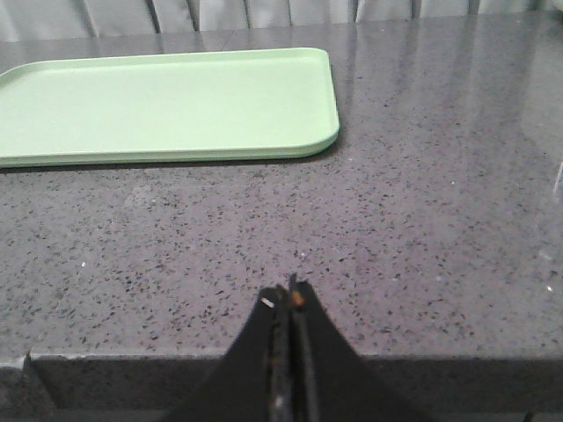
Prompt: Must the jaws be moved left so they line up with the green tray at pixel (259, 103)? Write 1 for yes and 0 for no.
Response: 1

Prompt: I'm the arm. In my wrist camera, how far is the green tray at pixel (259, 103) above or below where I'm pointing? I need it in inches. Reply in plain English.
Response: Roughly 0.5 inches up.

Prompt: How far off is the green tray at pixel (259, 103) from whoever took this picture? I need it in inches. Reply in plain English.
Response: Roughly 16.0 inches.

